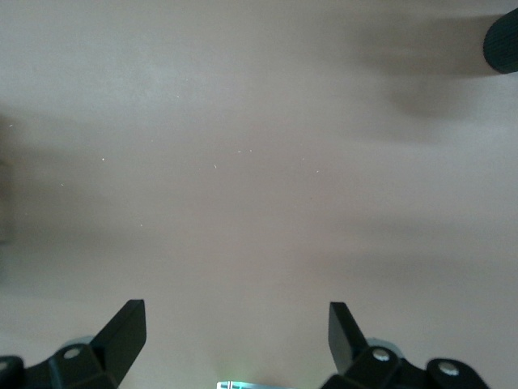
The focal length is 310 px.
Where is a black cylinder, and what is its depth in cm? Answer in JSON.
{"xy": [500, 42], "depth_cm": 48.0}
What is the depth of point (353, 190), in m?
0.591
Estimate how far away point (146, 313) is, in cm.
67.0
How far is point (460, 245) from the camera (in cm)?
60.2
